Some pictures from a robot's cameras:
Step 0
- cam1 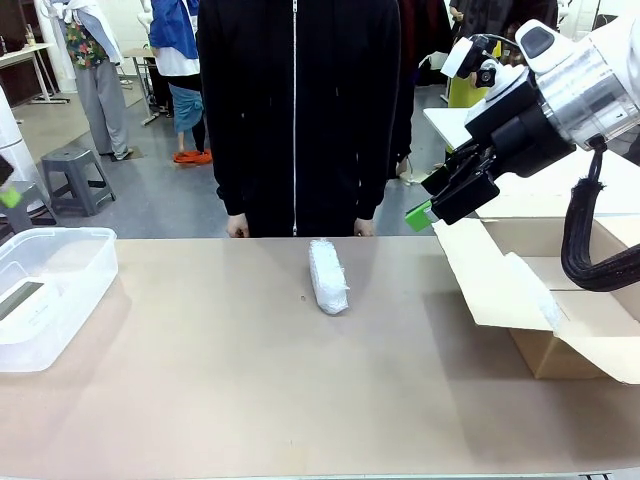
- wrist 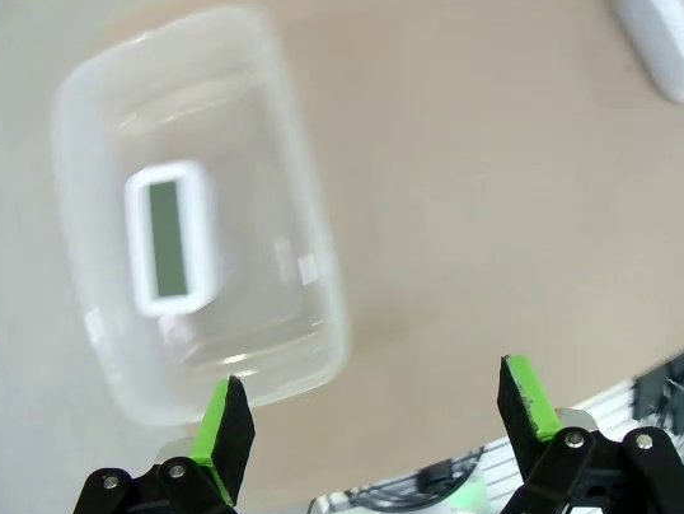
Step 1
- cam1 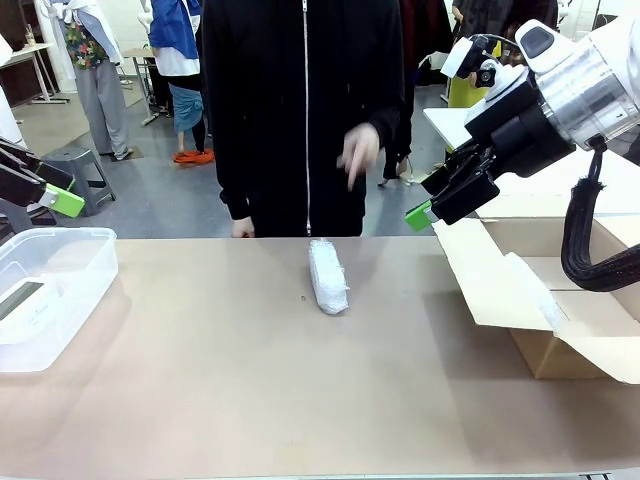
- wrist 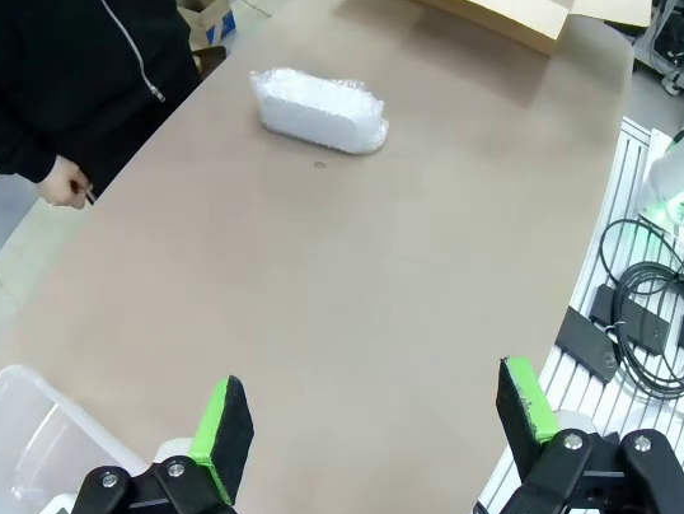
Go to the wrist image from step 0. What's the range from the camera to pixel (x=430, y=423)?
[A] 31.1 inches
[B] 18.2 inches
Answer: B
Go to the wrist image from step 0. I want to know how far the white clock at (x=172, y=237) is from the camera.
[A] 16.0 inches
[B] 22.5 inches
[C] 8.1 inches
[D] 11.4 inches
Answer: A
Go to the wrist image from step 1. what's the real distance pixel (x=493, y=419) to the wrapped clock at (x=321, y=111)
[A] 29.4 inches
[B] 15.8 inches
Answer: B
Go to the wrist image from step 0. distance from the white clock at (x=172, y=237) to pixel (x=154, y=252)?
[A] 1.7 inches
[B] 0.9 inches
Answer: B
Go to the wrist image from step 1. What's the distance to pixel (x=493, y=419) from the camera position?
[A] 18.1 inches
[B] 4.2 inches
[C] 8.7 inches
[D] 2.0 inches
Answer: A
